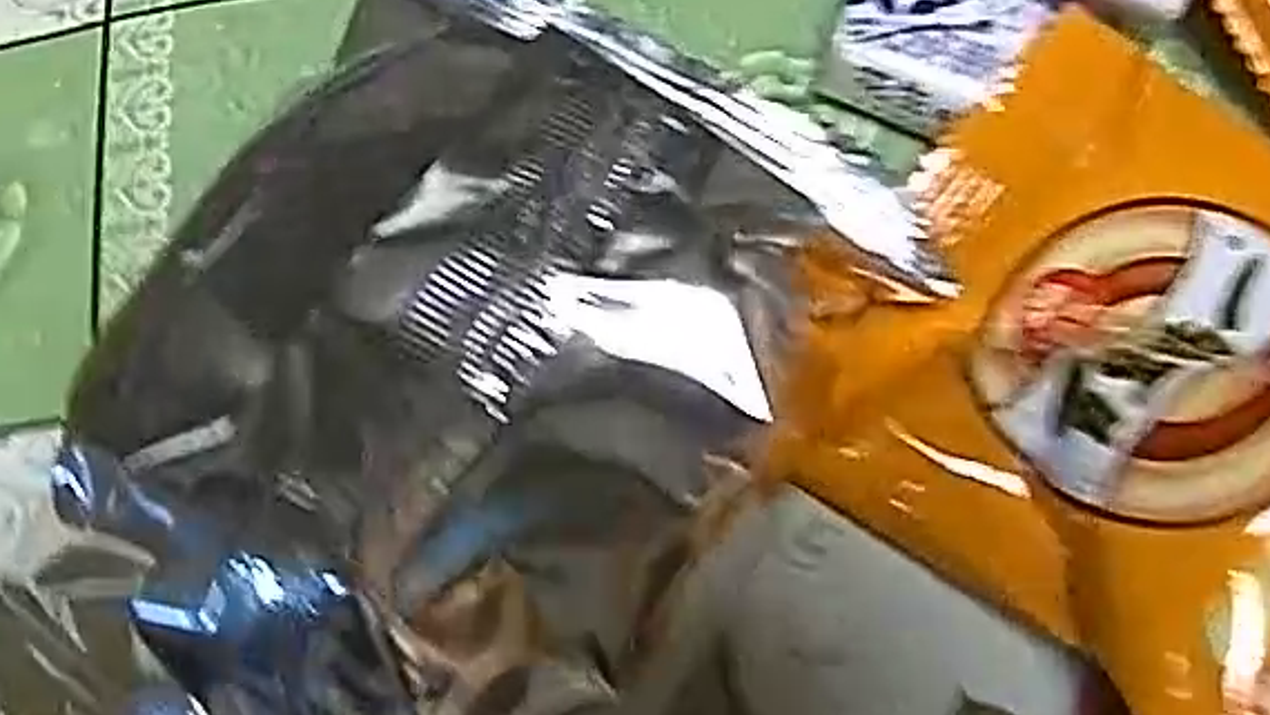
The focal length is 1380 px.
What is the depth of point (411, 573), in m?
0.107
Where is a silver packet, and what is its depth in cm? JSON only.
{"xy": [413, 453], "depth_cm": 11.3}
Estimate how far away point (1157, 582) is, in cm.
11.8
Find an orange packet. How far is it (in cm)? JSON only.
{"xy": [1206, 422], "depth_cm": 12.2}
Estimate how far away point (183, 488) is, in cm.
11.2
